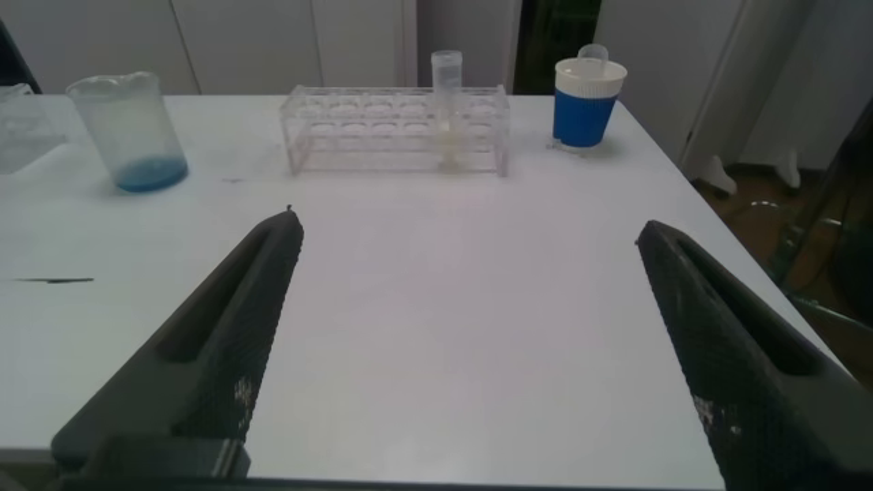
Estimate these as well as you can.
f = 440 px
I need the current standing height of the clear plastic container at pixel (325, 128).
In this pose, the height of the clear plastic container at pixel (325, 128) is 6.3 centimeters.
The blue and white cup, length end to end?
A ruler laid along the blue and white cup would read about 11.3 centimeters.
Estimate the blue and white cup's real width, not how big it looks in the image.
The true width of the blue and white cup is 6.5 centimeters.
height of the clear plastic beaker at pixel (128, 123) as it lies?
The clear plastic beaker at pixel (128, 123) rises 10.3 centimeters from the work surface.
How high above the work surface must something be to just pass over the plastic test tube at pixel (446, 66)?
Measured up from the work surface, the highest point of the plastic test tube at pixel (446, 66) is at 11.1 centimeters.
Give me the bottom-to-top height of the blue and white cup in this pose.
As it sits, the blue and white cup is 9.6 centimeters tall.
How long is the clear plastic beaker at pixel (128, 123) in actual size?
At full length, the clear plastic beaker at pixel (128, 123) measures close to 11.2 centimeters.
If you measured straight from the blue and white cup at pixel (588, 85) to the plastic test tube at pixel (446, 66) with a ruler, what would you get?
Measured in 3D, the distance from the blue and white cup at pixel (588, 85) to the plastic test tube at pixel (446, 66) is 15.5 centimeters.
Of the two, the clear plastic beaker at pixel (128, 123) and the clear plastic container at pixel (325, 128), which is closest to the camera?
For the clear plastic beaker at pixel (128, 123) versus the clear plastic container at pixel (325, 128), closer to the camera is the clear plastic beaker.
